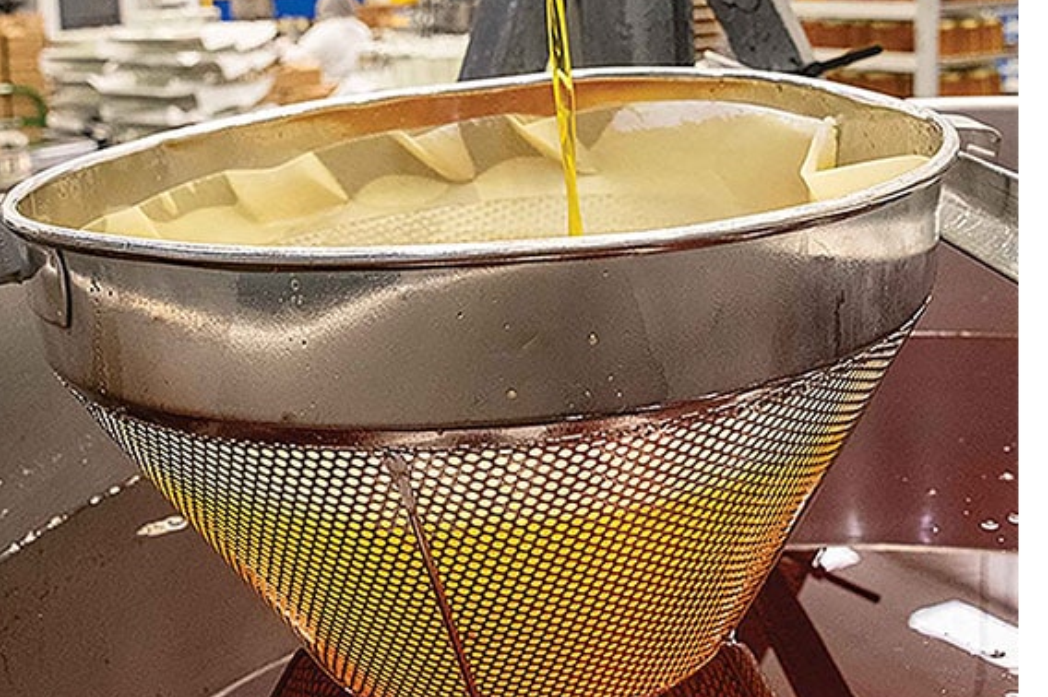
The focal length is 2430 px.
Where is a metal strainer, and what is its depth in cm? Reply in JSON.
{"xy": [495, 395], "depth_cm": 99.2}
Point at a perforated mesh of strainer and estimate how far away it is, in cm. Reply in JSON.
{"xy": [513, 539], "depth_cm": 105.6}
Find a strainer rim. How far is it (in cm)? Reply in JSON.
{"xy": [484, 248], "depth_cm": 96.7}
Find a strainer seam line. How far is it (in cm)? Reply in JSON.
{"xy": [434, 578], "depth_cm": 106.9}
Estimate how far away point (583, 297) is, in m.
0.978
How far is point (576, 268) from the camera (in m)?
0.972
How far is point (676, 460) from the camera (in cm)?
105.1
